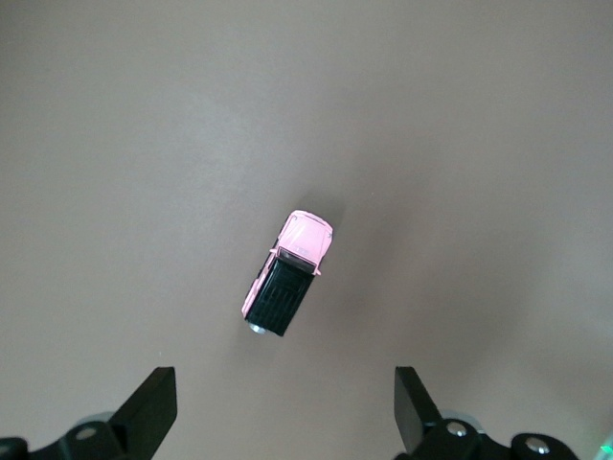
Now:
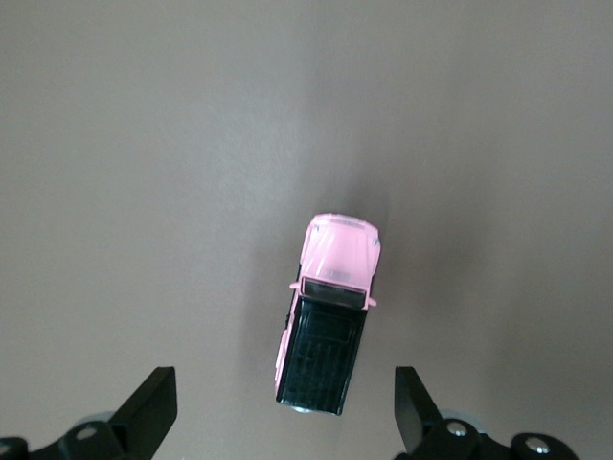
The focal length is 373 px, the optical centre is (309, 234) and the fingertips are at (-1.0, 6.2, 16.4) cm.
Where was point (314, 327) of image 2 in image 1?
[280, 278]
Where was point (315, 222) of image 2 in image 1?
[295, 214]
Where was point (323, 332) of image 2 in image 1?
[285, 282]
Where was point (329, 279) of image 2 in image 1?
[296, 252]
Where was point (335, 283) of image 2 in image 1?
[299, 255]
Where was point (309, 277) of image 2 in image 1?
[283, 247]
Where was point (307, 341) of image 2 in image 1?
[274, 286]
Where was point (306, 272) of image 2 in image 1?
[281, 244]
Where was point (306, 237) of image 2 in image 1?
[287, 222]
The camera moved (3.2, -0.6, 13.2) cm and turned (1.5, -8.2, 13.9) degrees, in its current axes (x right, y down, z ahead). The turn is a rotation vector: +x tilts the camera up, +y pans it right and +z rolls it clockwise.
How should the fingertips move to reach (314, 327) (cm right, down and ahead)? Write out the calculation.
In image 1: (280, 278)
Lens distortion: small
Without the rotation = (280, 278) rotated by (-1.5, 8.2, -13.9) degrees = (346, 287)
Parallax in y = 287 - 327 = -40 px
Pixels from centre = 287 - 234 = 53 px
Depth = (focal length * move down - pixels from centre * move ahead) / parallax = (373 * (-0.6) - 53 * 13.2) / (-40) = (-223.8 - 699.6) / (-40) = -923.4 / (-40) = 23.1 cm
Right of the camera = (x - centre x) * depth / focal length = (314 - 309) * 23.1 / 373 = 0.3 cm
Down from the camera = (y - centre y) * depth / focal length = (327 - 234) * 23.1 / 373 = 5.8 cm
Offset = (right, down, depth) - fingertips = (0.3, 5.8, 23.1) - (-1.0, 6.2, 16.4) = (1.3, -0.4, 6.7) cm
If I closed now, would that point be between the fingertips? no
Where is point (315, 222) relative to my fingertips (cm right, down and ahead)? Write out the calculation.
In image 1: (295, 214)
Lens distortion: small
Without the rotation = (295, 214) rotated by (-1.5, 8.2, -13.9) degrees = (345, 221)
Parallax in x = 345 - 315 = 30 px
Pixels from centre = 345 - 309 = 36 px
Depth = (focal length * move right - pixels from centre * move ahead) / parallax = (373 * 3.2 - 36 * 13.2) / 30 = (1193.6 - 475.2) / 30 = 718.4 / 30 = 23.9 cm
Right of the camera = (x - centre x) * depth / focal length = (315 - 309) * 23.9 / 373 = 0.4 cm
Down from the camera = (y - centre y) * depth / focal length = (222 - 234) * 23.9 / 373 = -0.8 cm
Offset = (right, down, depth) - fingertips = (0.4, -0.8, 23.9) - (-1.0, 6.2, 16.4) = (1.4, -7.0, 7.5) cm
If I closed now, would that point be between the fingertips? no
